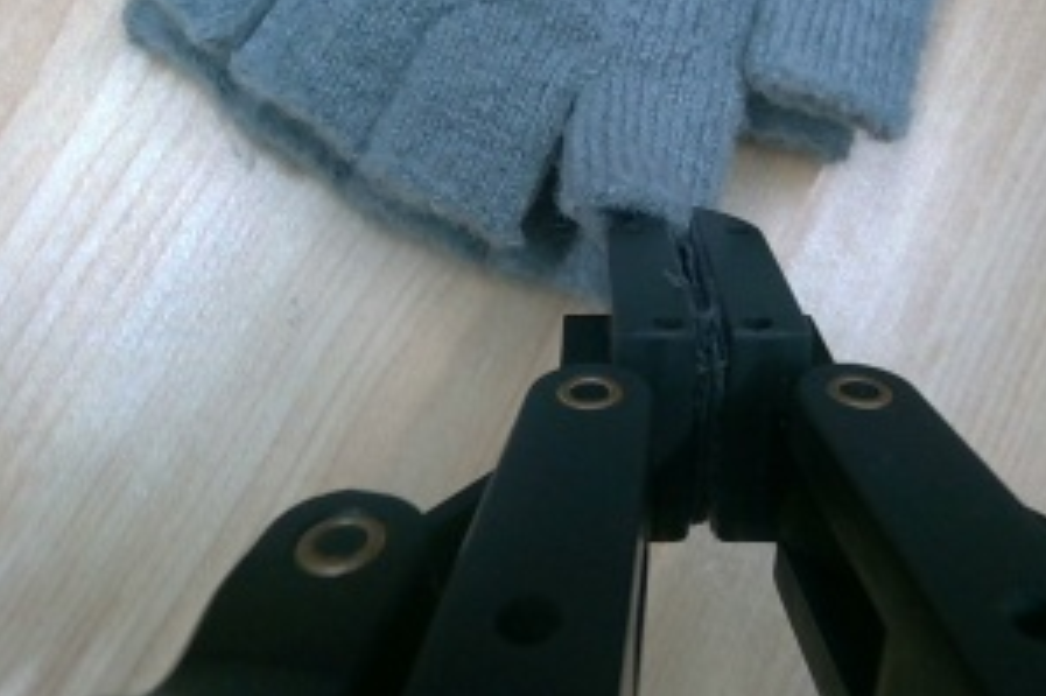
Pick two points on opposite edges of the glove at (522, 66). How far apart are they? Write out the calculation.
Real span: about 11.7 cm
Opposite edges: (204, 66), (914, 66)
Span in the image = 914 - 204 = 710 px
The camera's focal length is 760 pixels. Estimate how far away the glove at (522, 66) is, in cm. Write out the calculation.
Distance from the camera = focal length * real span / span in the image = 760 * 11.7 / 710 = 12.5 cm
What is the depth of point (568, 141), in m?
0.12
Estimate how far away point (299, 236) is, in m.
0.12
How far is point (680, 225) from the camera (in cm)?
10.3
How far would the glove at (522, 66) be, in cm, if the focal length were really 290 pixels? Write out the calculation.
Distance from the camera = focal length * real span / span in the image = 290 * 11.7 / 710 = 4.8 cm
